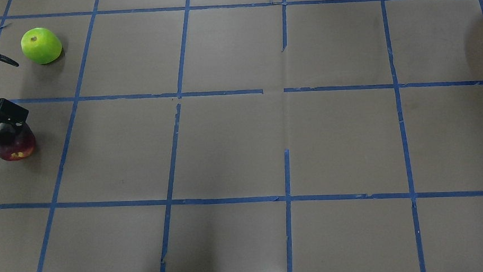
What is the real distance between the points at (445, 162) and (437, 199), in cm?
7.9
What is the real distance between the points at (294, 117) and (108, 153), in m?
0.409
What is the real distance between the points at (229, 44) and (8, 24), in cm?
57.8
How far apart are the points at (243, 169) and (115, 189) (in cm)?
26.7
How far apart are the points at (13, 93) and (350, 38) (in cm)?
79.8
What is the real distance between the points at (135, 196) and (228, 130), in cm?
22.9
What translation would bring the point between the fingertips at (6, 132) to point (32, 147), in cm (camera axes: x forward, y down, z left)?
0.4, 3.2, -5.2
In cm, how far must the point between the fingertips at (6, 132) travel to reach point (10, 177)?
9.8
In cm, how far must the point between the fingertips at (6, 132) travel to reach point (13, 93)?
12.9
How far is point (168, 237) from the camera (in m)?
0.767
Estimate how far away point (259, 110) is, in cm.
86.6
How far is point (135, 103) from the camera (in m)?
0.896
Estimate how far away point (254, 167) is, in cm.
81.4
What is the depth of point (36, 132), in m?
0.865
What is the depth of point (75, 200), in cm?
80.5
